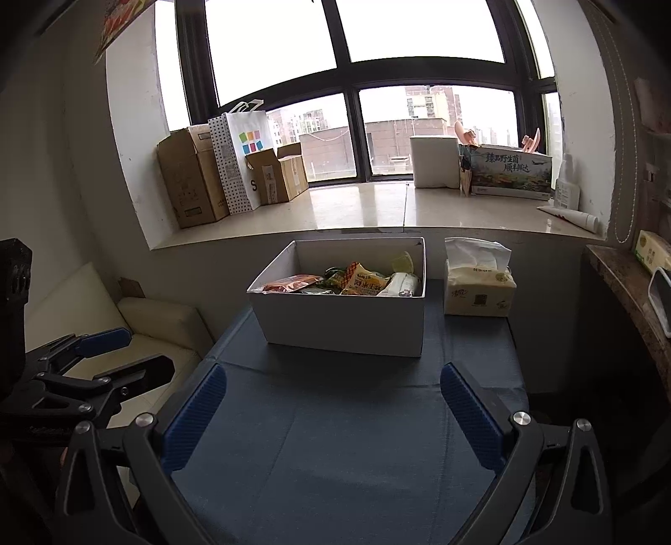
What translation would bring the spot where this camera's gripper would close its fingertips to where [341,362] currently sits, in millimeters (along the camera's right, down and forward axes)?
(16, 84, 287)

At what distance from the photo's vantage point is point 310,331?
42.7cm

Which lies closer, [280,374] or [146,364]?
[146,364]

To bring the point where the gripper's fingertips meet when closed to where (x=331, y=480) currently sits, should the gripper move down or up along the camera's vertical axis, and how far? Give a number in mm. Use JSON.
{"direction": "down", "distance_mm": 195}

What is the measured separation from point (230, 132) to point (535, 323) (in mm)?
1132

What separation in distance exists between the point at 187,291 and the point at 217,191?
0.396 m

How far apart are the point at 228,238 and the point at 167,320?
0.498 m

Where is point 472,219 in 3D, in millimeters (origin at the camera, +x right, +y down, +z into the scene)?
(325, -162, 513)

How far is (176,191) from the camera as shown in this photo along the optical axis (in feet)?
2.804

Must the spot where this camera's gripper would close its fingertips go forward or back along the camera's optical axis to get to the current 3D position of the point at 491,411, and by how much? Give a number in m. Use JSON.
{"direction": "back", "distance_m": 0.059}

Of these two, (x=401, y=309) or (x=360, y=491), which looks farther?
(x=401, y=309)

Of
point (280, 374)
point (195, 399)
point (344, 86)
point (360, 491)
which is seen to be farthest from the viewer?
point (344, 86)

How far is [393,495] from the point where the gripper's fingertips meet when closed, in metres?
0.232

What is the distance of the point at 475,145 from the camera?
1.955 ft

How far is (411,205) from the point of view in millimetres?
648

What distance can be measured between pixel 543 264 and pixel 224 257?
2.808 feet

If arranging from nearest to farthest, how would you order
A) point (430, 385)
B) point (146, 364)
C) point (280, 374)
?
point (146, 364), point (430, 385), point (280, 374)

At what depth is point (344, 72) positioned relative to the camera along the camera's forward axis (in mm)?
757

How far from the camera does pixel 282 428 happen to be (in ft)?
1.066

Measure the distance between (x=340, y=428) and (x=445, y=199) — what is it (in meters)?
0.655

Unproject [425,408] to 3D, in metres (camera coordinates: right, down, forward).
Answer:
(0.131, 0.164, 0.314)

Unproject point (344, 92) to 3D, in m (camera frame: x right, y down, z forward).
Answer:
(0.058, -0.795, 0.814)

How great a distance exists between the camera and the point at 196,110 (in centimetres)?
92.4

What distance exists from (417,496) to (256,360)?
1.149 feet

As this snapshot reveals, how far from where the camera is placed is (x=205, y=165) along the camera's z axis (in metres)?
0.785

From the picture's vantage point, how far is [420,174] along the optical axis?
0.773 meters
